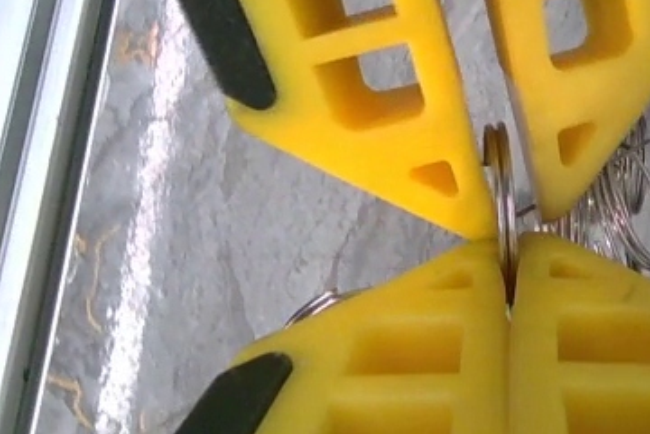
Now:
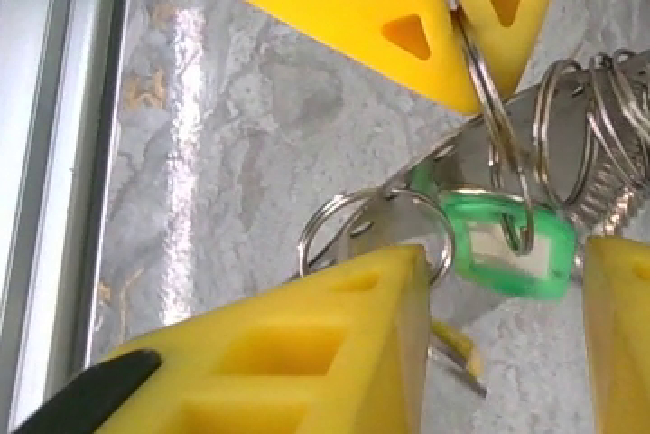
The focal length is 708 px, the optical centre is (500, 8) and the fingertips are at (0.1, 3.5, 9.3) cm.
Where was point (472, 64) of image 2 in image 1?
[500, 195]
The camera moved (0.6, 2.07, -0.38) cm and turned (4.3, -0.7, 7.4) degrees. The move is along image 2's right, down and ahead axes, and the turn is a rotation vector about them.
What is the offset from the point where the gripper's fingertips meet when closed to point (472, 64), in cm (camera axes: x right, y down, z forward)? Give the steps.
In image 1: (500, 195)
Lens distortion: small
With the camera's turn undone = (500, 195) rotated by (-4.3, 0.7, -7.4) degrees = (537, 251)
Shift in y = 251 - 64 = 187 px
Pixels from centre = 251 - 8 = 243 px
Depth = (focal length · move down - pixels from centre · move ahead) / shift = (708 · 2.07 - 243 · (-0.38)) / 187 = (1465.56 - (-92.34)) / 187 = 1557.9 / 187 = 8.3 cm
Right of the camera = (x - centre x) · depth / focal length = (472 - 500) · 8.3 / 708 = -0.3 cm
Down from the camera = (y - centre y) · depth / focal length = (64 - 8) · 8.3 / 708 = 0.7 cm
Offset = (right, down, depth) - fingertips = (-0.3, 0.7, 8.3) - (0.1, 3.5, 9.3) = (-0.4, -2.8, -1.0) cm
Between the fingers? no
